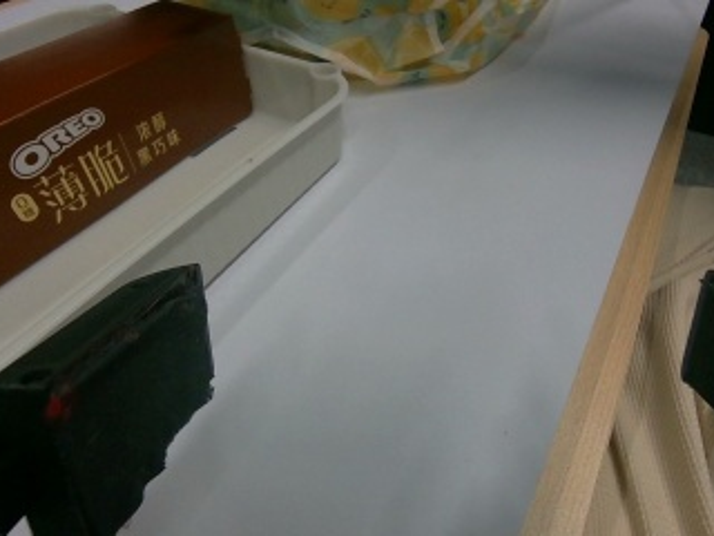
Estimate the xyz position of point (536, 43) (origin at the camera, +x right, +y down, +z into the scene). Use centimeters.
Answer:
(13.8, -17.2, 35.9)

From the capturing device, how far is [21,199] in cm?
20.1

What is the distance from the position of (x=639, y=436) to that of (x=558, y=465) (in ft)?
0.23

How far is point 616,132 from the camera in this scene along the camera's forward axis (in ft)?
0.90

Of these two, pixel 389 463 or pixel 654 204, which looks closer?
pixel 389 463

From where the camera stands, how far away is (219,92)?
0.861ft

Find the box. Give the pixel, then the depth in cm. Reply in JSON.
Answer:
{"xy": [65, 168], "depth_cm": 21.1}

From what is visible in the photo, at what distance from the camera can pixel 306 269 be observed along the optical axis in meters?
0.21

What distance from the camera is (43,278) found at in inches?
8.35

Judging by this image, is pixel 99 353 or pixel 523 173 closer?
pixel 99 353

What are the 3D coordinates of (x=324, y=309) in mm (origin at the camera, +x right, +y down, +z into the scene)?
(-12, 17, 197)

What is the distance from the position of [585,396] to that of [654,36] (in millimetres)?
345

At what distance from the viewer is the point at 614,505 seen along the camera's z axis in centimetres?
17.8

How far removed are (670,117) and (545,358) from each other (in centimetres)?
21.7

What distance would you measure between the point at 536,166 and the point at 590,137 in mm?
48

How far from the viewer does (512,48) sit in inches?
13.92

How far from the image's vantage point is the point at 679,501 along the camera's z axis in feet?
0.56

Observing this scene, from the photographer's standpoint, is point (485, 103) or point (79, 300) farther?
point (485, 103)
